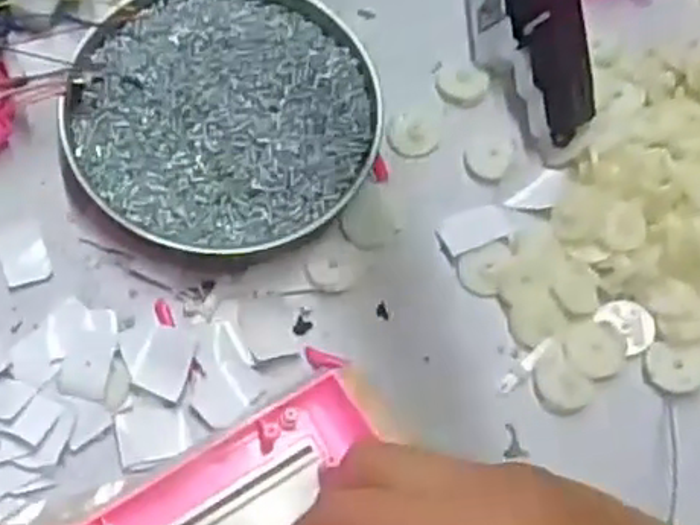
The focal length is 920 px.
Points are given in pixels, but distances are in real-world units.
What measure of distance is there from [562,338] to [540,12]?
0.472 ft

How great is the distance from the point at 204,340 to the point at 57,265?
7.4cm

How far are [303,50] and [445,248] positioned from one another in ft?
0.349

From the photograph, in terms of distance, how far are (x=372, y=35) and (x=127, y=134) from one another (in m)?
0.132

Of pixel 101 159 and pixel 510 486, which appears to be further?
pixel 101 159

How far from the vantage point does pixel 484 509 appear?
0.265m

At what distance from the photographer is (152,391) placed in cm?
36.6

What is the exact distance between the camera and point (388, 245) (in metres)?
0.410

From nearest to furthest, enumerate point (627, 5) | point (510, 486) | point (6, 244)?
1. point (510, 486)
2. point (6, 244)
3. point (627, 5)

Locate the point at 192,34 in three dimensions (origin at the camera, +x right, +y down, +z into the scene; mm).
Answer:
(-70, -102, 409)

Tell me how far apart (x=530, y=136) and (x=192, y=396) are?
191 mm

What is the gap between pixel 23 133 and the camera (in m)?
0.404

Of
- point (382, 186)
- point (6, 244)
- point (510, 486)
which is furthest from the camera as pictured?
point (382, 186)

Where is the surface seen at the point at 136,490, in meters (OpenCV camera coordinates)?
(-0.078, 0.084, 0.326)

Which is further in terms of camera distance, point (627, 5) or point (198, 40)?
point (627, 5)

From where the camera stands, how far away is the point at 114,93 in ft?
1.303

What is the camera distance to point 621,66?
45.6cm

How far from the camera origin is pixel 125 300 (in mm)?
383

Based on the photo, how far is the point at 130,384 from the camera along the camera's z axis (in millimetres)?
365

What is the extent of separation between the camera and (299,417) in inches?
13.51

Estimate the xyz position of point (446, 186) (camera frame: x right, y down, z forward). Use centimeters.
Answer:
(4.1, -3.4, 42.7)

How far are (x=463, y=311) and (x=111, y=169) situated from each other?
0.163m

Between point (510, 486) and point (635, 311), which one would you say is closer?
point (510, 486)
